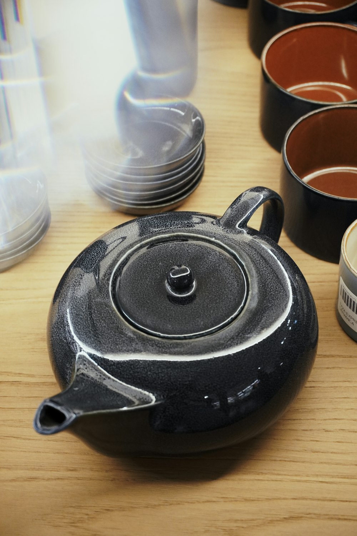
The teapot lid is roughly 8.7 centimeters across.
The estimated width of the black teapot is 19.0 centimeters.
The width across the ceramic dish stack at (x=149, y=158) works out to 11.0 centimeters.
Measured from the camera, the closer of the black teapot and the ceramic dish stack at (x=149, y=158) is the black teapot.
